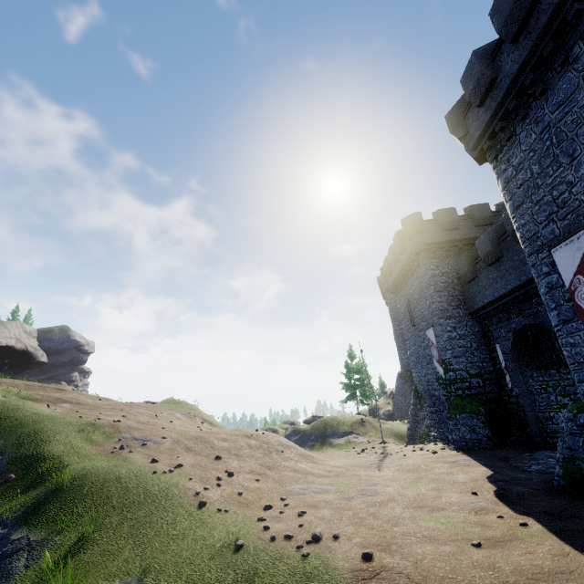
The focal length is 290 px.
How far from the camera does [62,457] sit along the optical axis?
12.9 metres

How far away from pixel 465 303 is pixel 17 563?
83.9 feet

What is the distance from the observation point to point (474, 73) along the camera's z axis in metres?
12.6

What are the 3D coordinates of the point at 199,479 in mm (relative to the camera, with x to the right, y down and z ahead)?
(-3868, 7832, 12195)

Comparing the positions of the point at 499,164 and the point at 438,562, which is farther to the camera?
the point at 499,164

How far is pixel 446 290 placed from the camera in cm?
2231

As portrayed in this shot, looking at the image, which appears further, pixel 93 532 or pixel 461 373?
pixel 461 373

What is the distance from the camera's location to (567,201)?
9.97m

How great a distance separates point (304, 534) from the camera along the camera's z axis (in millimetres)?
8453

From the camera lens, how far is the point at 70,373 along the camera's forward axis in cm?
7462

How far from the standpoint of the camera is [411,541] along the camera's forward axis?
295 inches

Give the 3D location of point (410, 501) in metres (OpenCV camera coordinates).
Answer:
(4.17, 7.39, 10.30)

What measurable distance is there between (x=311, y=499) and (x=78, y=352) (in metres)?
84.8

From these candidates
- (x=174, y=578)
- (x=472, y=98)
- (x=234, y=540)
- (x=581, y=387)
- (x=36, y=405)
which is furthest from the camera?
(x=36, y=405)

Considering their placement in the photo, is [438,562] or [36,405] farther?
[36,405]

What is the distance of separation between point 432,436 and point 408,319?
10.4 metres

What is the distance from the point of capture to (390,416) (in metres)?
46.4

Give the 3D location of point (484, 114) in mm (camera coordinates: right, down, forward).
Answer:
(8603, -7911, 13016)

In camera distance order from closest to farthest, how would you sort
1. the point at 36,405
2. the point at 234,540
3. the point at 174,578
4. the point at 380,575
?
the point at 380,575 < the point at 174,578 < the point at 234,540 < the point at 36,405

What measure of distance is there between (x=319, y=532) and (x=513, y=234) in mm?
16251

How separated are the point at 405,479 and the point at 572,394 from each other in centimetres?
1219

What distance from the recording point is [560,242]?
10195 millimetres

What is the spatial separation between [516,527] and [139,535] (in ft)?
35.1
